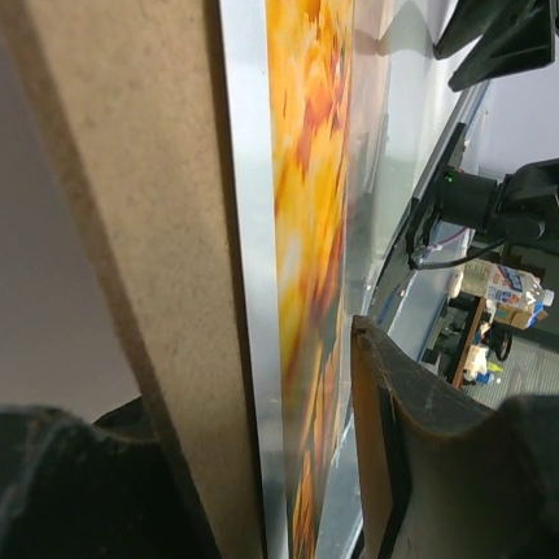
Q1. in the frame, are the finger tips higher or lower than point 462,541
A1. higher

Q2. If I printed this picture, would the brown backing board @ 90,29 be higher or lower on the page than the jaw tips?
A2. higher

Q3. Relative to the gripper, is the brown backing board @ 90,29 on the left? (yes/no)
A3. yes

